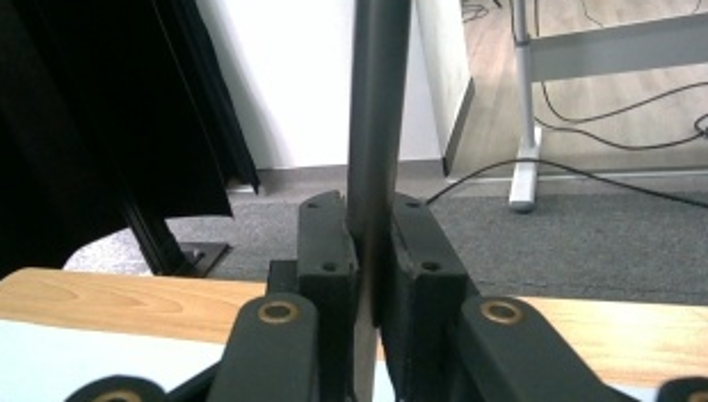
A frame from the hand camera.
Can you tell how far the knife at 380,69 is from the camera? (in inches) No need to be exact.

3

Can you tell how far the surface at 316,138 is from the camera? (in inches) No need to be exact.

74

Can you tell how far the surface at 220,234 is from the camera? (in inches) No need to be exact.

72

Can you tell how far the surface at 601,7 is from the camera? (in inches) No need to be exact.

102

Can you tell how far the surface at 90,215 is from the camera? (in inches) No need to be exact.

58

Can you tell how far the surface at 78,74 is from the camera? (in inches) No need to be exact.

51

